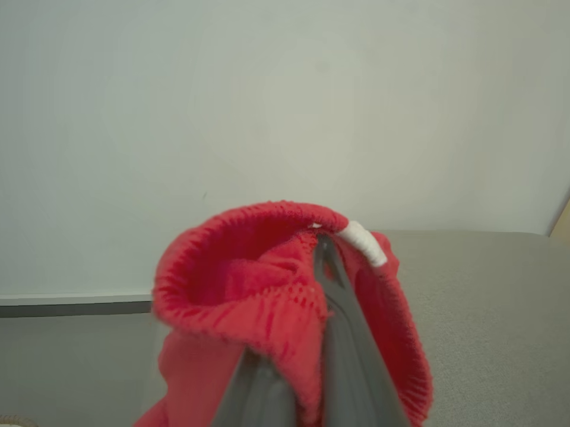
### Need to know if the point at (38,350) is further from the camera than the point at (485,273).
yes

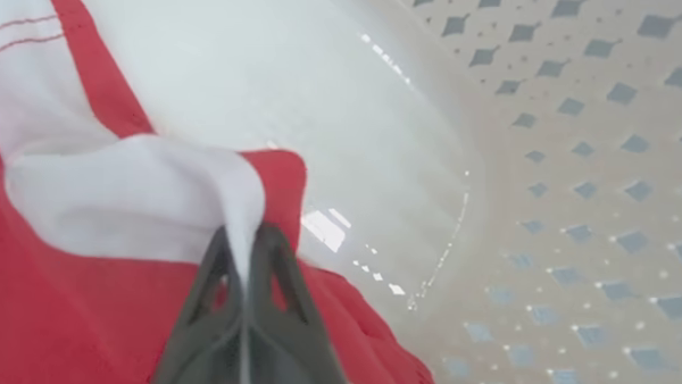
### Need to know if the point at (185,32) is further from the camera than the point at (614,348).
yes

